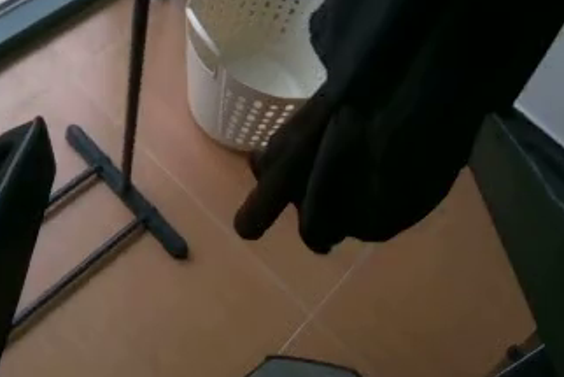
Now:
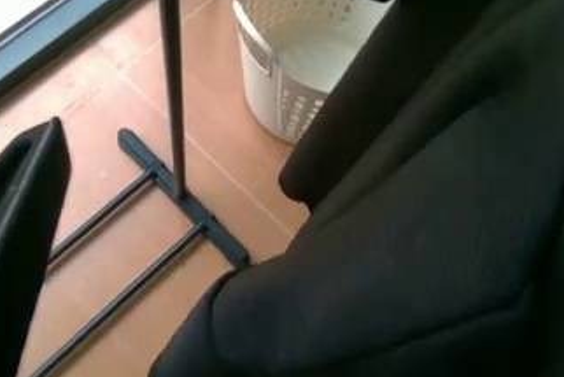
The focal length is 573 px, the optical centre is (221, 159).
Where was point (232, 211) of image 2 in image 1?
[170, 204]
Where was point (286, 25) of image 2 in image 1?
[228, 39]
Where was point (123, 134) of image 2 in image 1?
[72, 130]
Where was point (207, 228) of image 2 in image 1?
[148, 220]
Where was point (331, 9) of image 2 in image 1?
[268, 30]
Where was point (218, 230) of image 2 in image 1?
[158, 222]
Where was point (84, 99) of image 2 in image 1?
[35, 96]
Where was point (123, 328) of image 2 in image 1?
[65, 310]
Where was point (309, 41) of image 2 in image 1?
[248, 56]
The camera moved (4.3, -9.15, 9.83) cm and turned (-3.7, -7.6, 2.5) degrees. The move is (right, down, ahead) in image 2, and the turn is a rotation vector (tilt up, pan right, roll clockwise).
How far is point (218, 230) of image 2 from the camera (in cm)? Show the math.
Match in image 1: (158, 222)
Lens distortion: small
Corrected for the turn = (158, 222) rotated by (3.7, 7.6, -2.5) degrees = (236, 185)
Shift in y = 185 − 230 = -45 px
Pixels from centre = 185 − 159 = 26 px
Depth = (focal length × move down − pixels from centre × move ahead) / shift = (573 × (-9.15) − 26 × 9.83) / (-45) = (-5242.95 − 255.58) / (-45) = -5498.53 / (-45) = 122.2 cm
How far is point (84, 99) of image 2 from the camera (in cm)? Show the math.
Match in image 1: (35, 96)
Lens distortion: small
Corrected for the turn = (35, 96) rotated by (3.7, 7.6, -2.5) degrees = (112, 67)
Shift in y = 67 − 99 = -32 px
Pixels from centre = 67 − 159 = -92 px
Depth = (focal length × move down − pixels from centre × move ahead) / shift = (573 × (-9.15) − (-92) × 9.83) / (-32) = (-5242.95 − (-904.36)) / (-32) = -4338.59 / (-32) = 135.6 cm
